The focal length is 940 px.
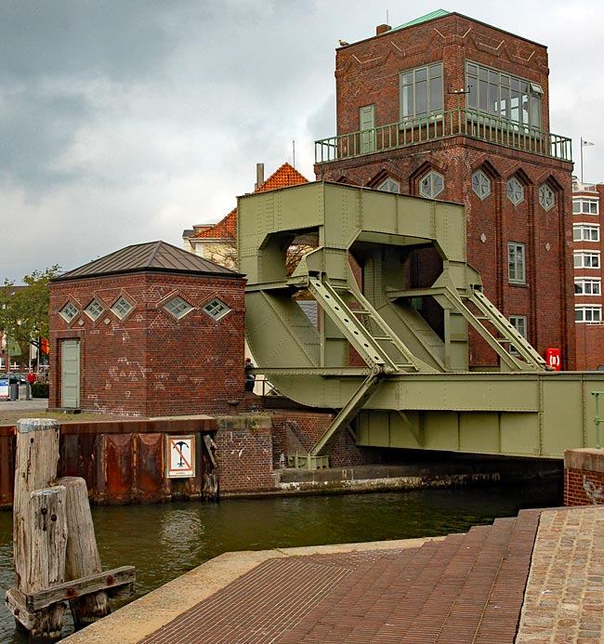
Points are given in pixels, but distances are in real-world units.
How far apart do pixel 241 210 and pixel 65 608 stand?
17.0m

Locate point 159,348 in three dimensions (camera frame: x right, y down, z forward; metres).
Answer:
(-3.68, 0.70, 24.22)

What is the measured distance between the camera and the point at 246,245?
90.7 ft

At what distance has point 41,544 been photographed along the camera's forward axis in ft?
36.1

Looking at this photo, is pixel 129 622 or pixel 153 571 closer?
pixel 129 622

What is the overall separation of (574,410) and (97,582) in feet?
39.1

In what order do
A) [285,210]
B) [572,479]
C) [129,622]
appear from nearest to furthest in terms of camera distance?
[129,622], [572,479], [285,210]

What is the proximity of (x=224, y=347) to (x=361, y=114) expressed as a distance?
12716 millimetres

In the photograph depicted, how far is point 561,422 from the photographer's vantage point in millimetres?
20094

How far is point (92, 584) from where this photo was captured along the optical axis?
11250 millimetres

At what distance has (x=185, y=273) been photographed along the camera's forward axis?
24750mm

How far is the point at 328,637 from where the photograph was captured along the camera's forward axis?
295 inches

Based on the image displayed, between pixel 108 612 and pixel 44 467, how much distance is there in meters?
1.93

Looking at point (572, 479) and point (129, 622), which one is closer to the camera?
point (129, 622)

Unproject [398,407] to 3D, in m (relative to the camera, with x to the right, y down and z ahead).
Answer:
(2.35, 2.09, 22.95)

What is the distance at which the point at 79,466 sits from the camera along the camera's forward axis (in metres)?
21.1

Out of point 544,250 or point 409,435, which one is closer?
point 409,435

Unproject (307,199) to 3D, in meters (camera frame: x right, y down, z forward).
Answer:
(0.14, -3.34, 25.55)

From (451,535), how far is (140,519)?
9936 millimetres

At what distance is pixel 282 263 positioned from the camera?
92.0 ft

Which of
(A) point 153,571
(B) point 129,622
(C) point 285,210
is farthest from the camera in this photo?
(C) point 285,210

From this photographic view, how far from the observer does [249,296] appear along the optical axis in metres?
27.5

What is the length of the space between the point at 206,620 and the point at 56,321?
19.2 m
